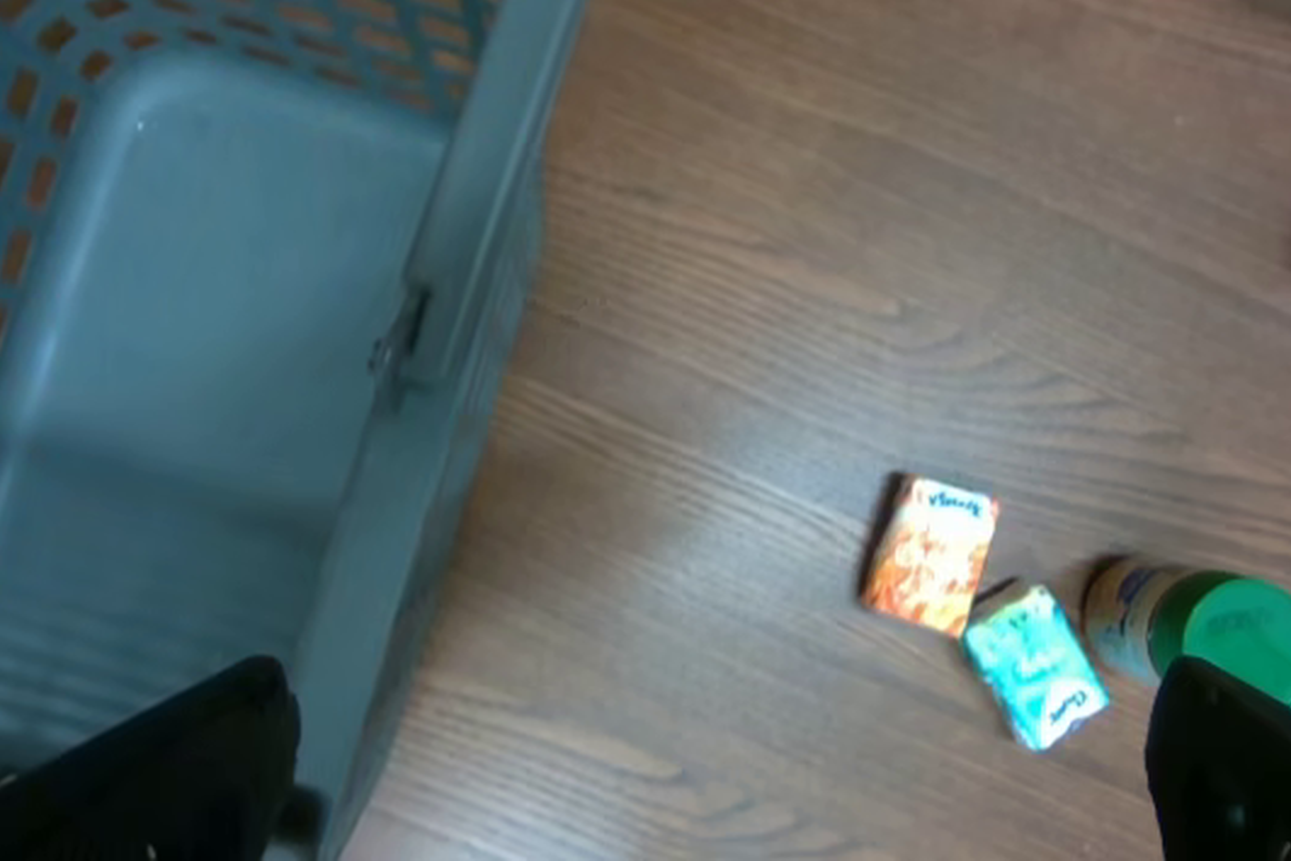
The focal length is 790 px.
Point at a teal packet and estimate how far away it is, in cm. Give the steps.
Pixel: (1017, 639)
Edges: (992, 594), (1071, 728)
Apparent size = sqrt((1071 - 992)^2 + (728 - 594)^2) = 156 px
Real size ≈ 7.9 cm
Distance from the camera = focal length * real size / apparent size = 790 * 7.9 / 156 = 40.0 cm
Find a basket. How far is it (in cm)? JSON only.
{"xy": [226, 180], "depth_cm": 39.7}
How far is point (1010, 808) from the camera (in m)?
0.437
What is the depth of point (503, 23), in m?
0.157
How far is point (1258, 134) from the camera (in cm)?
46.1
